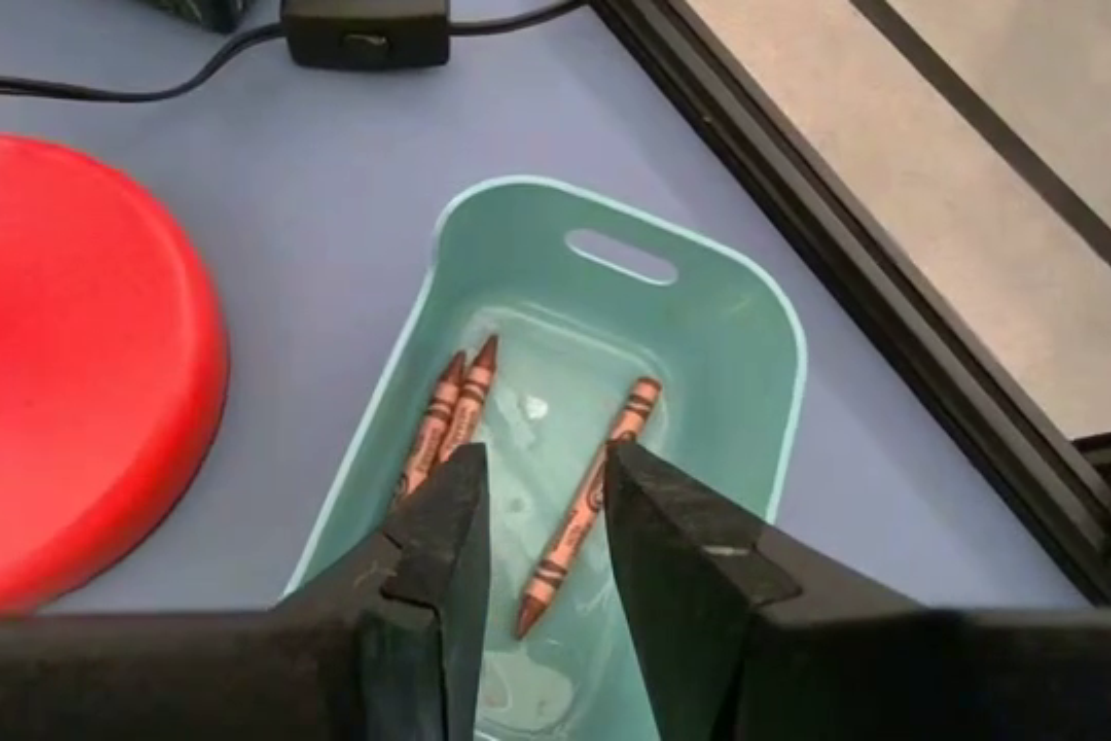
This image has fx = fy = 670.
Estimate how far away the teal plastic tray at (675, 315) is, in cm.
19.2
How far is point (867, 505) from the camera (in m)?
0.227
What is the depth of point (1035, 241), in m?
1.264
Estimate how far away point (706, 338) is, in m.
0.206
